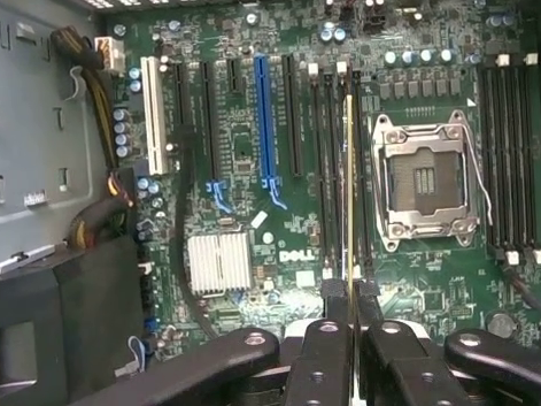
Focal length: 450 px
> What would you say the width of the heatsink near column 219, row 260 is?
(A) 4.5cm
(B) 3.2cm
A
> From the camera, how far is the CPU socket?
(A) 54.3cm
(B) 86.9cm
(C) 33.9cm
C
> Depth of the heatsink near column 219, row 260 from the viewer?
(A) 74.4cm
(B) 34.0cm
B
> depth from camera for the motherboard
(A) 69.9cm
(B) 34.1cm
B
